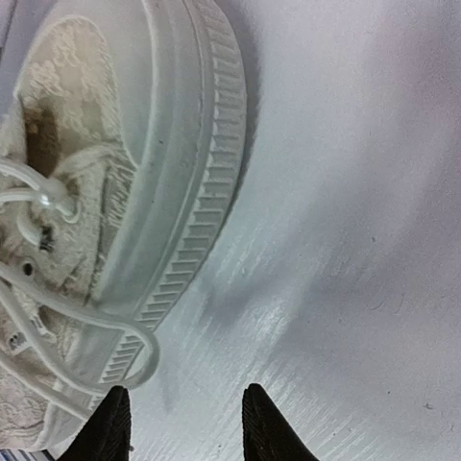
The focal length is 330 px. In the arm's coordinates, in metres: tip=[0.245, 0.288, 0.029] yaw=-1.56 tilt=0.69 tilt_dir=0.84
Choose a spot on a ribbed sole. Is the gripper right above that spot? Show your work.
Ribbed sole: at (225, 149)
Going straight down, the gripper lands at: (237, 359)
Offset right in the picture ~ 0.004 m
Offset up in the picture ~ 0.077 m
Picture right, in the arm's axes = (cos(yaw), sin(yaw)) = (cos(-1.56), sin(-1.56)) = (0.011, -1.000)
Picture up, in the arm's axes = (-sin(yaw), cos(yaw)) = (1.000, 0.011)
Move = offset right * picture right + offset up * picture up = 0.004 * (0.011, -1.000) + 0.077 * (1.000, 0.011) = (0.077, -0.003) m
New position = tip + move = (0.245, 0.288) + (0.077, -0.003) = (0.322, 0.285) m
Distance to move = sqrt(0.077**2 + (-0.003)**2) = 0.077 m
Lined up (within 0.02 m)? 0.077 >= 0.02, so no
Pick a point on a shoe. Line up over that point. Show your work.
Shoe: at (99, 201)
Going straight down, the gripper lands at: (237, 359)
Offset right in the picture ~ -0.022 m
Offset up in the picture ~ 0.060 m
Picture right, in the arm's axes = (cos(yaw), sin(yaw)) = (cos(-1.56), sin(-1.56)) = (0.011, -1.000)
Picture up, in the arm's axes = (-sin(yaw), cos(yaw)) = (1.000, 0.011)
Move = offset right * picture right + offset up * picture up = -0.022 * (0.011, -1.000) + 0.060 * (1.000, 0.011) = (0.060, 0.023) m
New position = tip + move = (0.245, 0.288) + (0.060, 0.023) = (0.305, 0.311) m
Distance to move = sqrt(0.060**2 + 0.023**2) = 0.064 m
Lined up before moving (within 0.02 m)? 0.064 >= 0.02, so no
